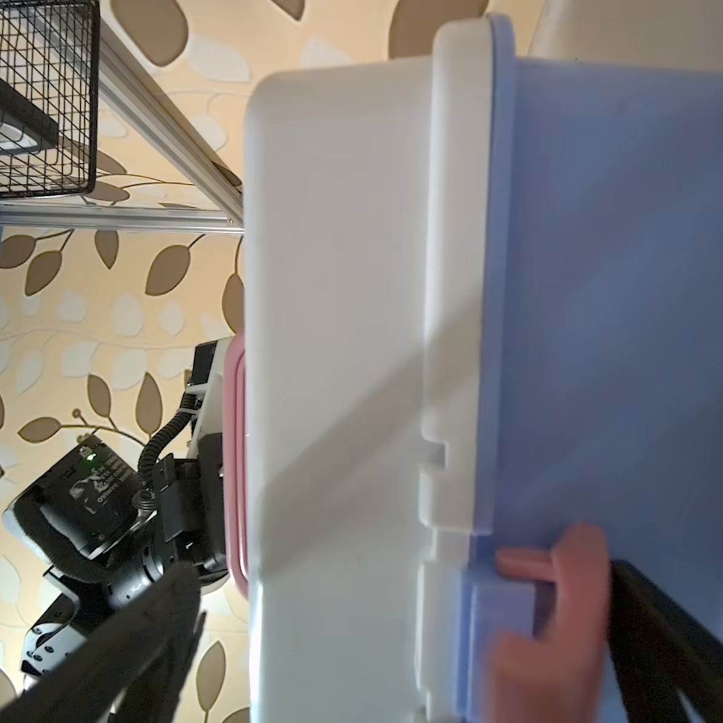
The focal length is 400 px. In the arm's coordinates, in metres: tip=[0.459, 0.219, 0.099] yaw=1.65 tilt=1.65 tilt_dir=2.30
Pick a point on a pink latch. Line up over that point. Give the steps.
Pink latch: at (583, 593)
Going straight down, the gripper lands at: (396, 582)
Error right in the image ≈ 0.002 m
Error up in the image ≈ -0.013 m
Image right, in the arm's axes = (cos(yaw), sin(yaw)) = (cos(1.65), sin(1.65)) = (-0.079, 0.997)
Image up, in the arm's axes = (-sin(yaw), cos(yaw)) = (-0.997, -0.079)
Move = error right · image right + error up · image up = 0.002 · (-0.079, 0.997) + (-0.013) · (-0.997, -0.079) = (0.013, 0.003) m
Target = tip + move = (0.459, 0.219) + (0.013, 0.003) = (0.472, 0.222) m
Length of the move = √(0.013² + 0.003²) = 0.013 m
Lined up already (within 0.02 m)? 0.013 < 0.02, so yes
